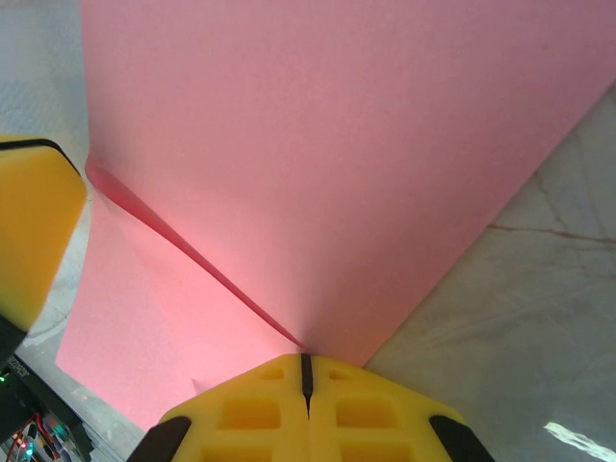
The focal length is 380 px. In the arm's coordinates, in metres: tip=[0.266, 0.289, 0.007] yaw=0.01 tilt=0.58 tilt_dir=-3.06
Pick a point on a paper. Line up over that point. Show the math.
Paper: pixel (318, 144)
Where the gripper would land: (313, 370)
Gap right in the picture ≈ 0.003 m
Gap up in the picture ≈ 0.058 m
Picture right, in the arm's axes = (cos(yaw), sin(yaw)) = (cos(0.01), sin(0.01)) = (1.000, 0.010)
Picture up, in the arm's axes = (-sin(yaw), cos(yaw)) = (-0.010, 1.000)
Move = gap right × picture right + gap up × picture up = 0.003 × (1.000, 0.010) + 0.058 × (-0.010, 1.000) = (0.002, 0.058) m
Target = tip + move = (0.266, 0.289) + (0.002, 0.058) = (0.268, 0.347) m
Distance to move = √(0.002² + 0.058²) = 0.058 m
Lined up already (within 0.02 m)? 0.058 ≥ 0.02, so no
